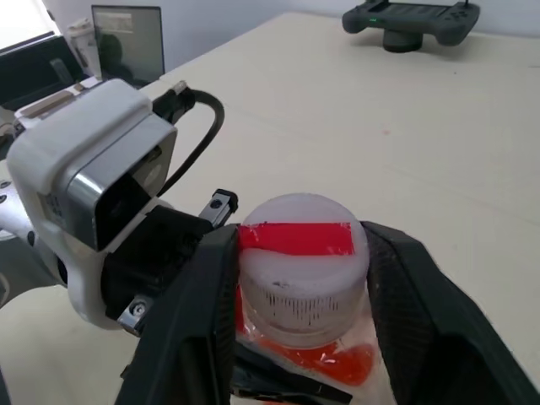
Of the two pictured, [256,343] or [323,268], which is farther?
[256,343]

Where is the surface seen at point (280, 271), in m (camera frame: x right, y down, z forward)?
(0.004, 0.018, 0.087)

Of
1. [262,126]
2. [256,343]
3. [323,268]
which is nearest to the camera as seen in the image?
[323,268]

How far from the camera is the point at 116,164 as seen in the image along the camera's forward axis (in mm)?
100

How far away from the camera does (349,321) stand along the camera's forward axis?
0.10 m

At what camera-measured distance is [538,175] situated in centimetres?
31.8

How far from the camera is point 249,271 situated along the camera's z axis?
90 mm

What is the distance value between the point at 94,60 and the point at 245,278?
119.6cm

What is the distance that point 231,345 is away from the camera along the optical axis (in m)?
0.07

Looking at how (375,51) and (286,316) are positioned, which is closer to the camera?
(286,316)

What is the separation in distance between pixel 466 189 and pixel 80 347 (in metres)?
0.38

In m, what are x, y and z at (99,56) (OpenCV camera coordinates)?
(-0.521, -0.462, 1.031)

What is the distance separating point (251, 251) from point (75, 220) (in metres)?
0.06

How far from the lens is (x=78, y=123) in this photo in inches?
3.87

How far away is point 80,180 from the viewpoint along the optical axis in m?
0.09

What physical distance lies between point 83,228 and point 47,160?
2.4 centimetres

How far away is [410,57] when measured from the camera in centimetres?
53.6

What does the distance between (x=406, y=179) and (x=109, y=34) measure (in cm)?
99.3

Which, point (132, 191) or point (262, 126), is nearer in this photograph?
point (132, 191)

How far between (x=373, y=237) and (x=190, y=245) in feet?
0.26

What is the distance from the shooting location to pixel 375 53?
56.8 cm

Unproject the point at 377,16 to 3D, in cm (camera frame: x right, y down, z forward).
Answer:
(18.5, -30.9, 54.3)

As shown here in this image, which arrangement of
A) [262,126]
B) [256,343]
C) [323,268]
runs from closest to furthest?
1. [323,268]
2. [256,343]
3. [262,126]
